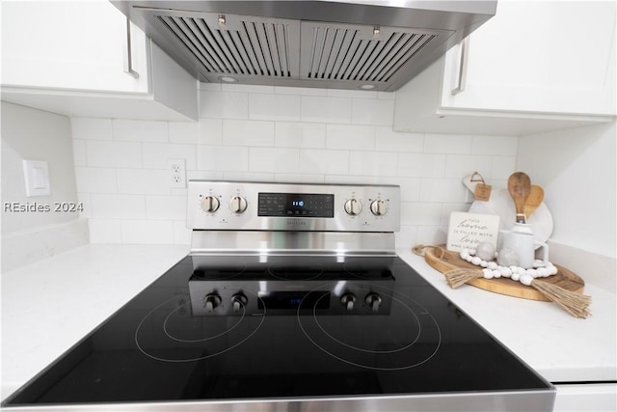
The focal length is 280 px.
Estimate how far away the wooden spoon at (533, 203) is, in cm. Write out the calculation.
Edges: (538, 185), (527, 218)
Physical span across the line of sight ≈ 12.3 cm
Span in the image = sqrt((538 - 527)^2 + (218 - 185)^2) = 35 px
Distance from the camera = focal length * physical span / span in the image = 280 * 12.3 / 35 = 98.4 cm
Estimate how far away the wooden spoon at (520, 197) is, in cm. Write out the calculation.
Edges: (524, 172), (516, 222)
Physical span across the line of sight ≈ 17.4 cm
Span in the image = sqrt((524 - 516)^2 + (222 - 172)^2) = 51 px
Distance from the camera = focal length * physical span / span in the image = 280 * 17.4 / 51 = 95.5 cm
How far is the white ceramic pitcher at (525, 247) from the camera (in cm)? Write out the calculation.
Edges: (498, 248), (548, 248)
Physical span across the line of sight ≈ 14.8 cm
Span in the image = 548 - 498 = 50 px
Distance from the camera = focal length * physical span / span in the image = 280 * 14.8 / 50 = 82.9 cm
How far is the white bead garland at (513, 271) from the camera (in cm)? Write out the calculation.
Edges: (459, 255), (558, 270)
Physical span across the line of sight ≈ 27.9 cm
Span in the image = sqrt((558 - 459)^2 + (270 - 255)^2) = 100 px
Distance from the camera = focal length * physical span / span in the image = 280 * 27.9 / 100 = 78.1 cm
